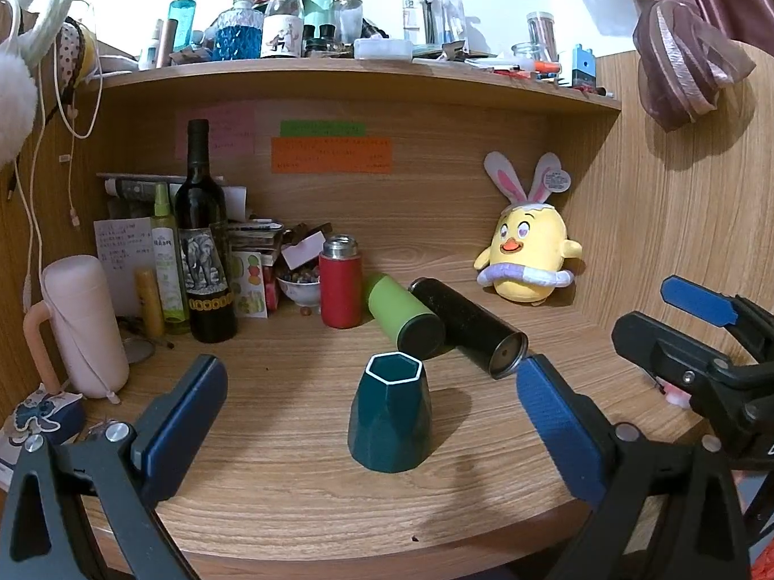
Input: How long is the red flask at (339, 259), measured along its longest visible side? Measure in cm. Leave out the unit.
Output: 13.4
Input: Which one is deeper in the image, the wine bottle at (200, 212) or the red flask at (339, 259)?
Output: red flask
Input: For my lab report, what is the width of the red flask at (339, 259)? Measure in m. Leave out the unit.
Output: 0.059
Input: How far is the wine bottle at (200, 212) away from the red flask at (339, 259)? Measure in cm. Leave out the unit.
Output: 19.4
